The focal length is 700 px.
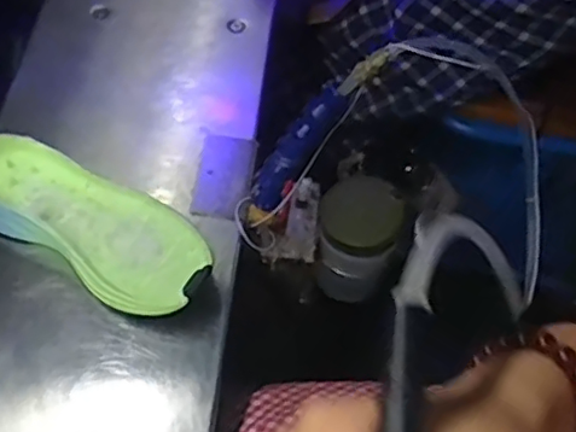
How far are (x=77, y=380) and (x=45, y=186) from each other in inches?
6.44

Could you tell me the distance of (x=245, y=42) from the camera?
71.4 cm

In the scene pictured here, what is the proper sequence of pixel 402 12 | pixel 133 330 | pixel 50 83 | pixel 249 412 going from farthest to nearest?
1. pixel 402 12
2. pixel 50 83
3. pixel 249 412
4. pixel 133 330

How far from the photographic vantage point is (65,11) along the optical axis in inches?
28.17

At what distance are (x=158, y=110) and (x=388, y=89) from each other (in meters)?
0.403

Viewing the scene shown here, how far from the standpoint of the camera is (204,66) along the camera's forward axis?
0.689 meters

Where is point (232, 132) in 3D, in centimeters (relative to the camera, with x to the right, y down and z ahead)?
(-5.1, -7.7, 64.5)

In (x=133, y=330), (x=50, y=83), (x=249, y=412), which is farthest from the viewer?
(x=50, y=83)

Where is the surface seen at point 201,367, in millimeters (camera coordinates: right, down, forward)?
(-66, 115, 529)

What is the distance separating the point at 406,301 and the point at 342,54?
0.859 metres

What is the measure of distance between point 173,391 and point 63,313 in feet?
0.350

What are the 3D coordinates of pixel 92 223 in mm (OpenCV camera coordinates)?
(-158, 6, 560)

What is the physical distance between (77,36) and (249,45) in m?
0.172

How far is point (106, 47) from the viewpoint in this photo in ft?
2.279

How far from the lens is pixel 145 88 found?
26.54 inches

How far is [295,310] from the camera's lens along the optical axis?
0.710 metres

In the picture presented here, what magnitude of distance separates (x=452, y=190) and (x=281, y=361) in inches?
25.95

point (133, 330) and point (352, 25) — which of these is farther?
point (352, 25)

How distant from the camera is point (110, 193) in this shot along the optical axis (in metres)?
0.570

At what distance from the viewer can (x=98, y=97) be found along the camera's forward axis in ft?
2.176

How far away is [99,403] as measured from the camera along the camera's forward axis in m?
0.510

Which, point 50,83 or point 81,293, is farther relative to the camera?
point 50,83

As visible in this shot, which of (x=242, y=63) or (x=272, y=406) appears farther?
(x=242, y=63)
